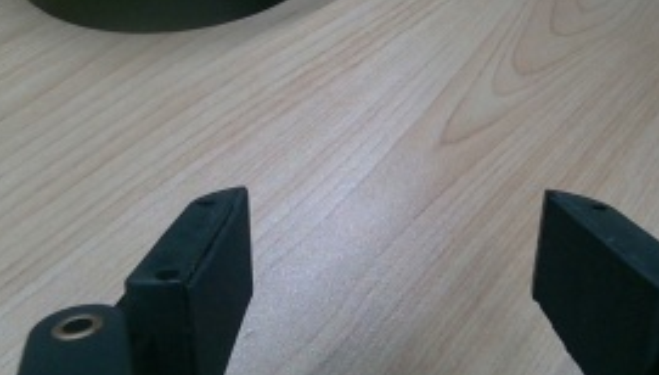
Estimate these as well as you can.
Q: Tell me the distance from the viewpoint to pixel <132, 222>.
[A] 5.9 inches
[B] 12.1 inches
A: [A]
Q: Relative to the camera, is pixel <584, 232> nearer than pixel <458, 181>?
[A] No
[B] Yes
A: [B]
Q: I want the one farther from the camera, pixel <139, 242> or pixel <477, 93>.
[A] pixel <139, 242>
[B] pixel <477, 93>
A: [B]
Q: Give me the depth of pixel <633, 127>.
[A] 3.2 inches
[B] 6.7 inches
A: [B]
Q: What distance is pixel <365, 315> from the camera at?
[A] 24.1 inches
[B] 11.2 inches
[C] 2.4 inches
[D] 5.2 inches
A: [D]
